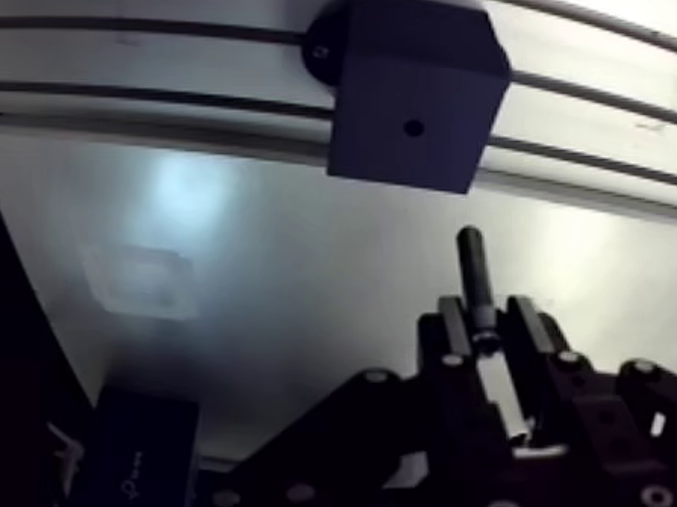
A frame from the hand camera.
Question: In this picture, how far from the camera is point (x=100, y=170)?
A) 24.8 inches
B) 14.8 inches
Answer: B)

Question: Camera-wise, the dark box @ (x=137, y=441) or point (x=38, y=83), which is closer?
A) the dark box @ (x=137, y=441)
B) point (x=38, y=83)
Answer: B)

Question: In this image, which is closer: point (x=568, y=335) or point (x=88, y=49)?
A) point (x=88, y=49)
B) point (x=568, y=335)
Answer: A)

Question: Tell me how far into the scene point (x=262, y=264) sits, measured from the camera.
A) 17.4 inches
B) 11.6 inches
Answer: A)

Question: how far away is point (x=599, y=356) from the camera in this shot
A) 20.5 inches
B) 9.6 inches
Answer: A)

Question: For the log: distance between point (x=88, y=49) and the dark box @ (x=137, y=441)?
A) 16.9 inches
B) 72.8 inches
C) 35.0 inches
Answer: A)

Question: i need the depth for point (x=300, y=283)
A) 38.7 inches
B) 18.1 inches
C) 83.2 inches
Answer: B)

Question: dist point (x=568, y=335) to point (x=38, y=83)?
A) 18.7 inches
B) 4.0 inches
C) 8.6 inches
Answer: A)

